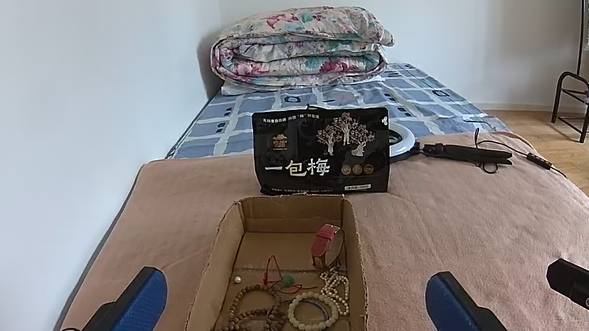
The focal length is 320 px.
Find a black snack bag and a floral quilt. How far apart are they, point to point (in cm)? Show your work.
Black snack bag: at (313, 149), depth ≈ 54.1 cm
Floral quilt: at (296, 47), depth ≈ 118.2 cm
Difference in the image plane ≈ 48.2 cm
Depth difference = 118.2 − 54.1 = 64.1 cm
Distance = √(difference in the image plane² + depth difference²) = √(48.2² + 64.1²) = 80.2 cm
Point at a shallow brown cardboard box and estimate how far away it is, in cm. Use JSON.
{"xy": [259, 227], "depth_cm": 47.7}
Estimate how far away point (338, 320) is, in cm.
33.4
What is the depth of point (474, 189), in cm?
52.9
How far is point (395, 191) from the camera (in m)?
0.555
